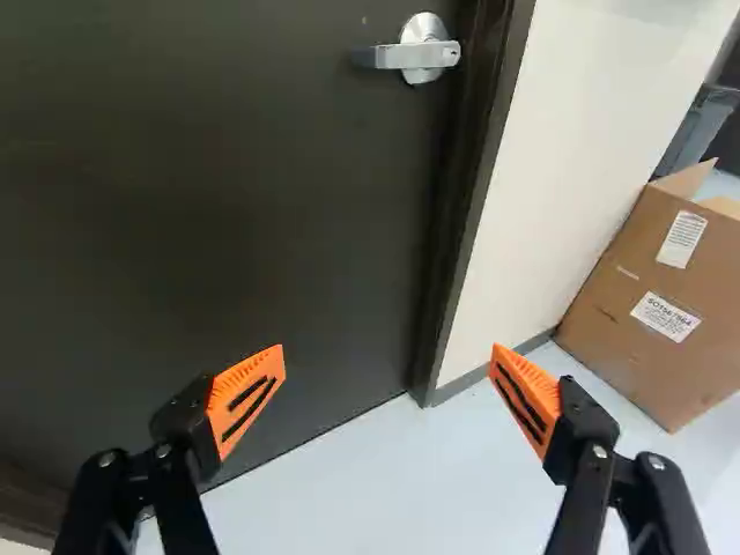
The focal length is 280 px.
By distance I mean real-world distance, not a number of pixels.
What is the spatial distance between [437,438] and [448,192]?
0.79m

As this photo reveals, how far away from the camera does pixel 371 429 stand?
94.2 cm

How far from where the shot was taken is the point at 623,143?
2.072 ft

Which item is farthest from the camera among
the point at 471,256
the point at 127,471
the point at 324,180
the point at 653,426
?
the point at 653,426

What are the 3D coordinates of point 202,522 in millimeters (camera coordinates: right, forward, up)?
(-54, 82, -71)

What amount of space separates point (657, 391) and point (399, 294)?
97.9 centimetres

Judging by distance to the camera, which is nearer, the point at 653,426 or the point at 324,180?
the point at 324,180

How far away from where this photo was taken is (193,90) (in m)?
0.32

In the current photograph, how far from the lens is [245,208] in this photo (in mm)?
426

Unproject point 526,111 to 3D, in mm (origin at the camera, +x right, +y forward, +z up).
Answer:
(245, 455, 300)

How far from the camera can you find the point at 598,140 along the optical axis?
583 millimetres

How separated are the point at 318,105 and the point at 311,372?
59.8 centimetres

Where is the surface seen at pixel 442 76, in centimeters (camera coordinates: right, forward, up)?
(10.0, 43.8, 34.4)

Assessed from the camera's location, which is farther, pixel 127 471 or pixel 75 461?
pixel 75 461

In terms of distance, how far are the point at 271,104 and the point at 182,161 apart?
14.0 cm

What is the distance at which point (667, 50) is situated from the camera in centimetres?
52.0

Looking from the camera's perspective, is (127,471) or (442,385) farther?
(442,385)

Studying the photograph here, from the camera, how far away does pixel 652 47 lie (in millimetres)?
497

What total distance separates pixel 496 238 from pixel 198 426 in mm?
636

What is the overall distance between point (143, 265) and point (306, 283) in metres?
0.26

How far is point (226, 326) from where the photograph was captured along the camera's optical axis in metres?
0.54

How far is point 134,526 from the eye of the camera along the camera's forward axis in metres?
0.10

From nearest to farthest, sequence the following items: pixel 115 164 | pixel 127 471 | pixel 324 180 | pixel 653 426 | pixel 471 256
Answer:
pixel 127 471
pixel 115 164
pixel 324 180
pixel 471 256
pixel 653 426
